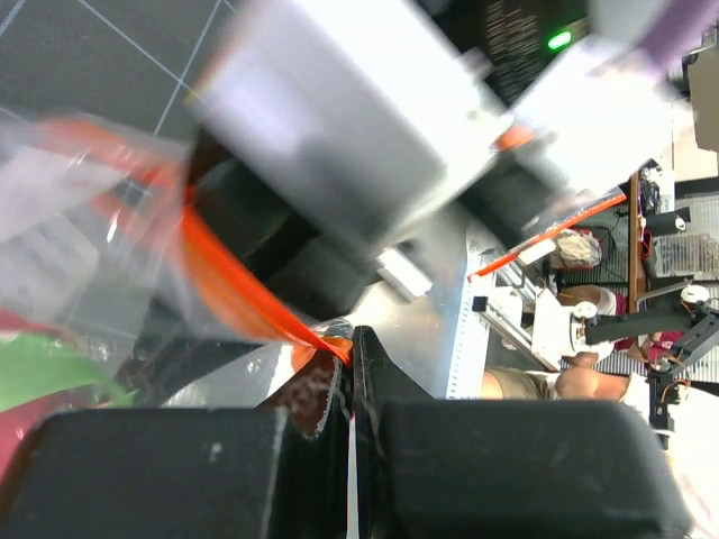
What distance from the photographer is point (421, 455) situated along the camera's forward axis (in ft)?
0.10

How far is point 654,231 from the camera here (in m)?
3.15

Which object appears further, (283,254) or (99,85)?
(99,85)

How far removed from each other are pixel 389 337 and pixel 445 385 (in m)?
0.18

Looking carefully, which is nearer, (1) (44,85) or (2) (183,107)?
(1) (44,85)

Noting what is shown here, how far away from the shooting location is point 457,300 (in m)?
0.76

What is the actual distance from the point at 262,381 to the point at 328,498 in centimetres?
38.4

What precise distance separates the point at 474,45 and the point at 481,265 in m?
0.71

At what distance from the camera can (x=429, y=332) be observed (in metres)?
0.69

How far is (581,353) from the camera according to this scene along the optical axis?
39.85 inches

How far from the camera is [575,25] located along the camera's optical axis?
0.12 m

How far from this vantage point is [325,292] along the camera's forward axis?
0.12 metres

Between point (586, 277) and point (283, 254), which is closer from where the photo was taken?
point (283, 254)

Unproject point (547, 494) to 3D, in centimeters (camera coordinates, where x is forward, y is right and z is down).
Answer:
(3.0, 1.3, 1.5)

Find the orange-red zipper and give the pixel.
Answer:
(229,286)

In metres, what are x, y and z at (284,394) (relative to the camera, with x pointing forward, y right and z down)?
(0.085, -0.015, 0.024)

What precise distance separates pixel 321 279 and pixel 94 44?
0.33m

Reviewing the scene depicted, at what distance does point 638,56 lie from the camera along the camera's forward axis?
0.12 metres
